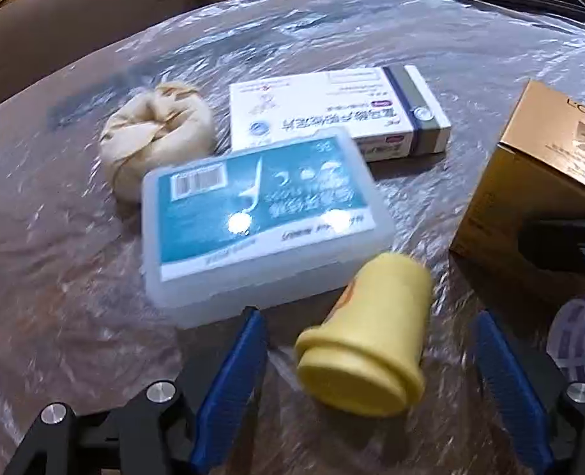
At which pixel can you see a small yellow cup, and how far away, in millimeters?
(365, 348), 89 millimeters

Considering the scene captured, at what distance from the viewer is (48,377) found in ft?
0.398

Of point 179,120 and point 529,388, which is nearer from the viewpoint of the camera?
point 529,388

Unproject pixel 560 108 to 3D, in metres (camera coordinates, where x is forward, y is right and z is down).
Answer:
(0.102, 0.086, -0.043)

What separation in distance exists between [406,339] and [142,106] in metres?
0.147

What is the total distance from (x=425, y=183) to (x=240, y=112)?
0.277ft

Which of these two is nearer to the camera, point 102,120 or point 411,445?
point 411,445

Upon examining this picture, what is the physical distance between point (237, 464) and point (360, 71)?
17.2cm

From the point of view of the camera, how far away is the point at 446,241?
14.1 cm

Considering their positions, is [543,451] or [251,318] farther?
[251,318]

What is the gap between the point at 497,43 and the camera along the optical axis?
0.223 meters

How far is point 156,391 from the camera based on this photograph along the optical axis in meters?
0.079

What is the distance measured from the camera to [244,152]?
138 millimetres

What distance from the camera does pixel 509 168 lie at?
0.097m

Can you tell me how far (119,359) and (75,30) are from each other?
46.39 inches

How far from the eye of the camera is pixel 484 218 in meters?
0.116

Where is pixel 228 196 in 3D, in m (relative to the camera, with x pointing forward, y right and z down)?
(0.127, -0.021, -0.013)

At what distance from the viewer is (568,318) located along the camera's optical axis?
0.368ft

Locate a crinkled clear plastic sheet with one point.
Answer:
(52, 327)
